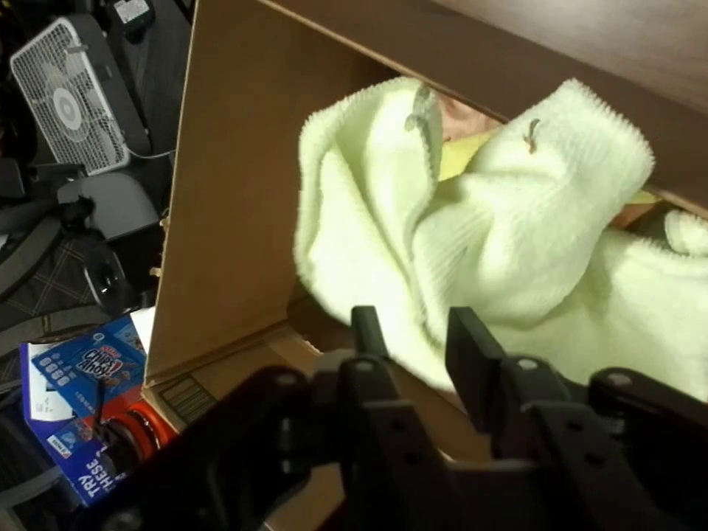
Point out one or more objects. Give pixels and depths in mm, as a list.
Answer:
- pale towel [519,243]: 181 mm

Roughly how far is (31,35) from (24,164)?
104.7 cm

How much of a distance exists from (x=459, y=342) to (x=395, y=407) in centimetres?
6.6

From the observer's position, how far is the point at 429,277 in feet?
0.584

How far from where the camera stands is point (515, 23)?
0.468 metres

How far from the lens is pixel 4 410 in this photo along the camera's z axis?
1.929 metres

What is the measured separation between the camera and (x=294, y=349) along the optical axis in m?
0.571

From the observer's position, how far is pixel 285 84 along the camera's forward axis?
1.307 feet

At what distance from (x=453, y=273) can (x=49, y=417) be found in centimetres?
79.9

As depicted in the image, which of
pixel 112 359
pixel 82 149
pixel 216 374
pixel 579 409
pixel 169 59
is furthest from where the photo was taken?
pixel 82 149

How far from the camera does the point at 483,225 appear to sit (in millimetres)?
184

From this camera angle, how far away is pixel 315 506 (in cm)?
44.0

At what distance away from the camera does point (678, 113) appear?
0.374 meters

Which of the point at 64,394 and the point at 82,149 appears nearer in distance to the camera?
the point at 64,394

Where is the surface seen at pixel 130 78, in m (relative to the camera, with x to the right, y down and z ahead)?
(-0.804, -0.675, 1.901)

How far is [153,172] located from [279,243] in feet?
5.245

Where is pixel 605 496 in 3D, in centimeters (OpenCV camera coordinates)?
(3.6, 3.3, 8.1)

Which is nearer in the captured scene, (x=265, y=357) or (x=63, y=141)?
(x=265, y=357)
